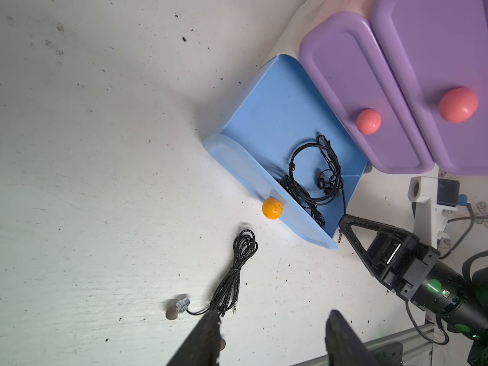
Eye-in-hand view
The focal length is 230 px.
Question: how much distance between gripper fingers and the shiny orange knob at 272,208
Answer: 15.7 cm

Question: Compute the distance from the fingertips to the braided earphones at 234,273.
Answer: 17.9 cm

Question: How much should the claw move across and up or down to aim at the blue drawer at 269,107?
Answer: 0.5 cm to the left, 4.7 cm up

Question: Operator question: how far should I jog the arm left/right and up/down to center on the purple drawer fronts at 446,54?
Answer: 11.8 cm to the right, 9.6 cm up

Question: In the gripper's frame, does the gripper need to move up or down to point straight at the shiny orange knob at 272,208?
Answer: down

